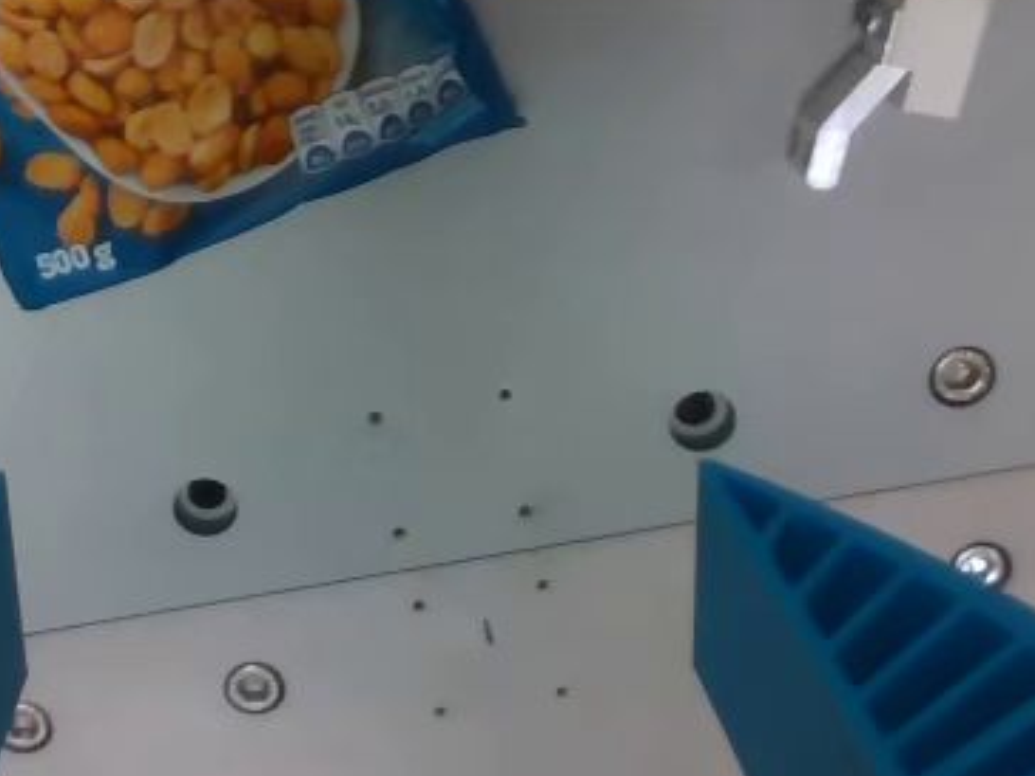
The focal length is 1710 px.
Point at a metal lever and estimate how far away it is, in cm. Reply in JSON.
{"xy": [914, 55], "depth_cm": 41.3}
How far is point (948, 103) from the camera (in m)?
0.42
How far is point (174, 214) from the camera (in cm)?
42.4
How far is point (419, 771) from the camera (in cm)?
51.2
